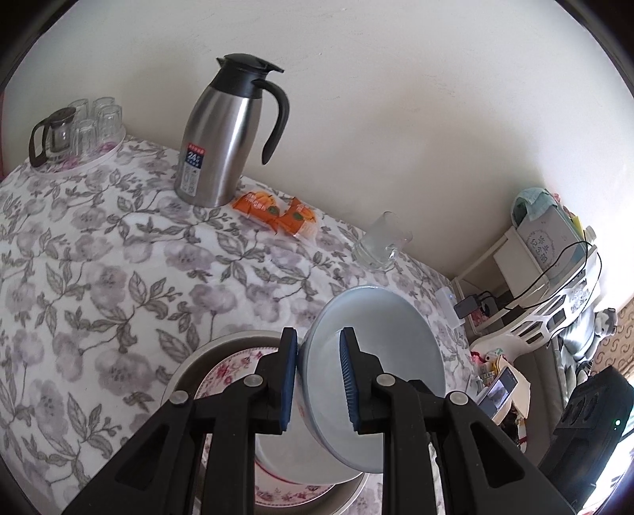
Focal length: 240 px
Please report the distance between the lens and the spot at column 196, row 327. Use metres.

~0.282 metres

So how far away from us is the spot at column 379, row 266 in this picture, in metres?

~0.507 metres

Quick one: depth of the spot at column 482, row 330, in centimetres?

~60.1 centimetres

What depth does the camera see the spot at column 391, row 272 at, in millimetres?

~567 millimetres

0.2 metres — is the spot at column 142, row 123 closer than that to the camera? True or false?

false

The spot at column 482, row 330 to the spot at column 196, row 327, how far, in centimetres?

~74.1 centimetres

